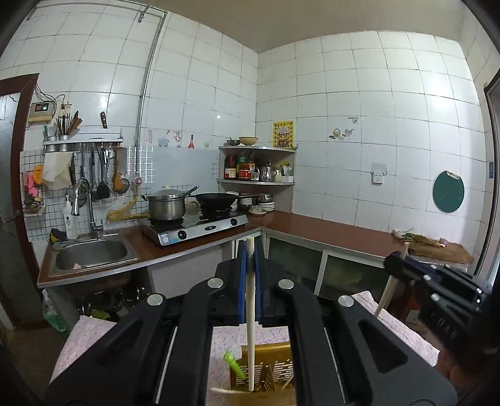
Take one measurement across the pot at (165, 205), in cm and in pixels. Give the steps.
Physical size ≈ 19.0 cm
Edge pixels: (169, 188), (174, 219)
Size in the image = √((174 − 169)² + (219 − 188)²) = 31 px
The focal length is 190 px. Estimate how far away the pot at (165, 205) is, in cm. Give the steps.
Depth = focal length × physical size ÷ size in the image = 190 × 19.0 ÷ 31 = 116.5 cm
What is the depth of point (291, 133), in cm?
189.6
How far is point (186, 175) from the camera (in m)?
1.59
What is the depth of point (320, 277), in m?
1.21
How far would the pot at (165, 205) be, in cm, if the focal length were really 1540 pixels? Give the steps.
Depth = focal length × physical size ÷ size in the image = 1540 × 19.0 ÷ 31 = 943.9 cm
